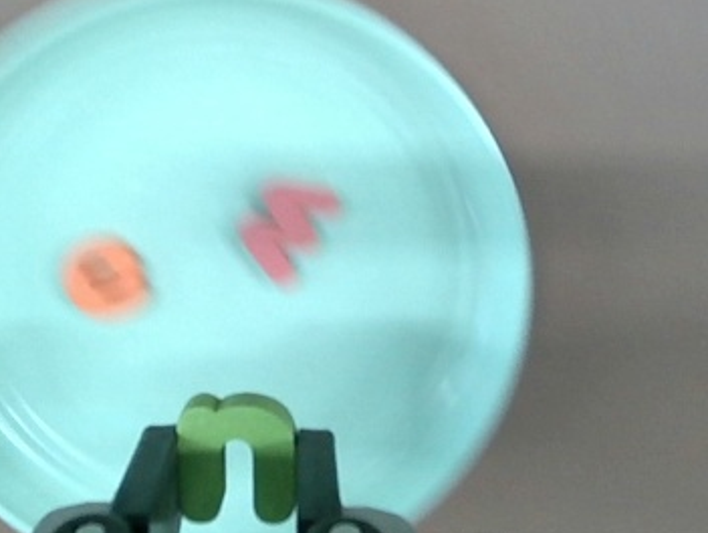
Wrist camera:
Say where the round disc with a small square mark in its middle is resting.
The round disc is resting on the plate.
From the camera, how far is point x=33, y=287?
251 mm.
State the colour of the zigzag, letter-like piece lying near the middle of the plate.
The zigzag piece is pinkish red.
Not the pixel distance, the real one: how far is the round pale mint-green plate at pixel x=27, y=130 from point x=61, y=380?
86 mm.
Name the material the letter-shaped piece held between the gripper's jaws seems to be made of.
Painted wood or foam
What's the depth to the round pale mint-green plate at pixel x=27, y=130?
233 mm.
